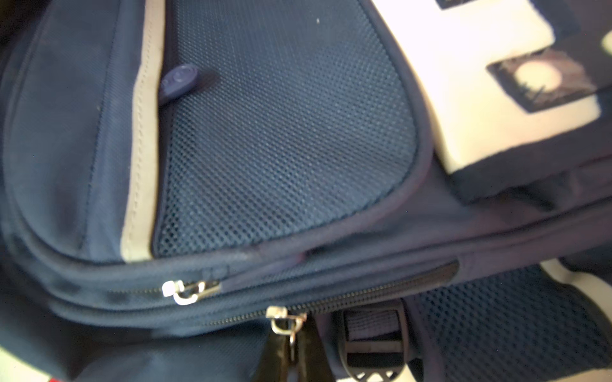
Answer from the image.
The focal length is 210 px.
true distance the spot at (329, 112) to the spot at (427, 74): 4 cm.
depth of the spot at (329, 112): 8 cm.
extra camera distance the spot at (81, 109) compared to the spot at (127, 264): 2 cm.
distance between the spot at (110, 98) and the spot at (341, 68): 9 cm.
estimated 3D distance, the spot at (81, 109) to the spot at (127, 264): 6 cm.
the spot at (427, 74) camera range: 8 cm.
